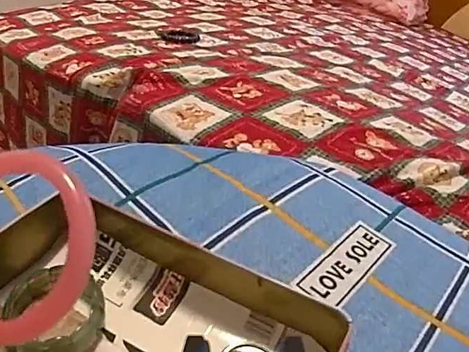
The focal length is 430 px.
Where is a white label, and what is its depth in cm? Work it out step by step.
Pixel: (360, 251)
Endpoints: (328, 250), (362, 283)
Span in pixels = √((362 − 328)² + (283 − 250)²) = 47 px
True span ≈ 3.6 cm
Distance from the camera = focal length × true span / span in pixels = 430 × 3.6 / 47 = 32.9 cm
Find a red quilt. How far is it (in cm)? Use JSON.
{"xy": [286, 71], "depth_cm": 65.3}
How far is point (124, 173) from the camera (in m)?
0.350
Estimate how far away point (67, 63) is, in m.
0.628
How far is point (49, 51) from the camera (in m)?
0.678
